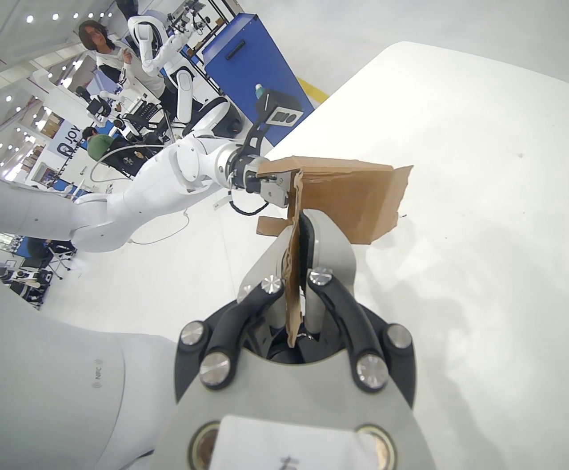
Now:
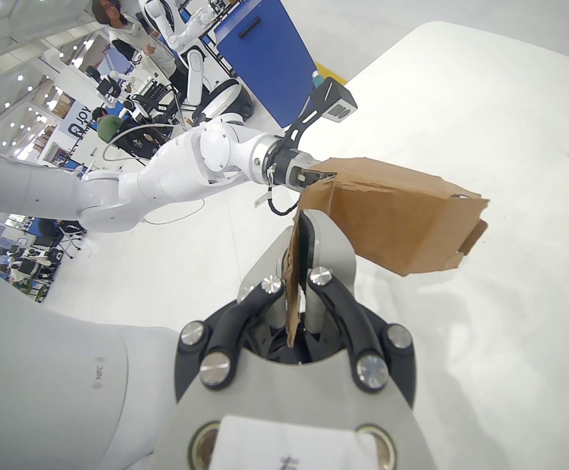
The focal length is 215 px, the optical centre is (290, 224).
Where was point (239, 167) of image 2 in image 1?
moved
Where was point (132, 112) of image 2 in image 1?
[122, 130]
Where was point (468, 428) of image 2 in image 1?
[447, 410]
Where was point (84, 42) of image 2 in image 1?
[73, 63]
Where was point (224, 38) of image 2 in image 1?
[212, 59]
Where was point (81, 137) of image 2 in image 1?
[70, 156]
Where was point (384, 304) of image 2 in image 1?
[365, 298]
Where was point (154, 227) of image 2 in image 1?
[145, 246]
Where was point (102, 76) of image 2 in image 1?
[92, 96]
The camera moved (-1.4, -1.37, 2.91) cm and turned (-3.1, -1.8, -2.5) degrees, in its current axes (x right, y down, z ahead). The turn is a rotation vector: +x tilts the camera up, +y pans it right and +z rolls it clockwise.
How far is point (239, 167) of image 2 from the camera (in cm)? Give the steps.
Match in image 1: it moved, so can't triangulate
Depth ≈ 33.1 cm
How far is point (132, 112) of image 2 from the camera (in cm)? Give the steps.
Match in image 1: (122, 130)
Lens distortion: too large to triangulate
Depth ≈ 359.6 cm
